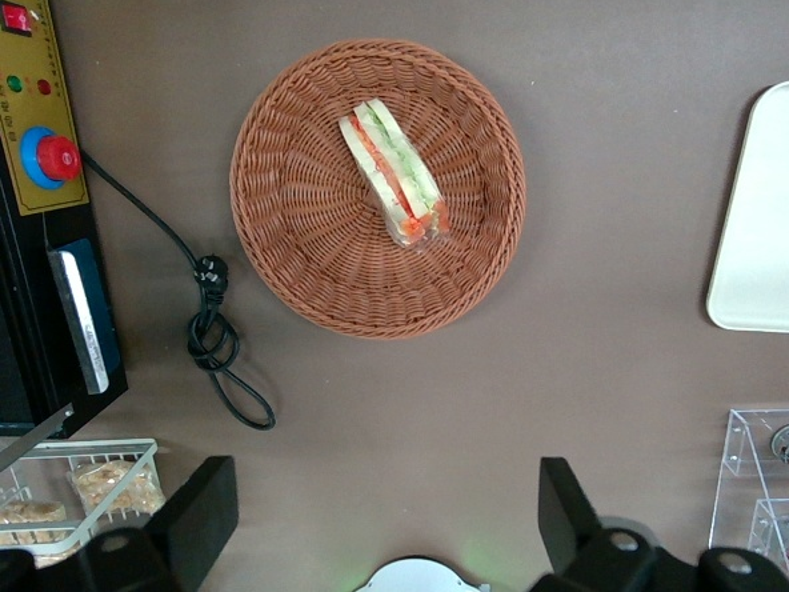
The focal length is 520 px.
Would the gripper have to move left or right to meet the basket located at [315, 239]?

left

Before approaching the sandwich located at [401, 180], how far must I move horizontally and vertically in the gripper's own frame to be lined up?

left by 1.1 cm, then up by 10.7 cm

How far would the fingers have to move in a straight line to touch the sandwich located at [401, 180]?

33.2 cm

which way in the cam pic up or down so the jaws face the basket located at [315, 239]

up

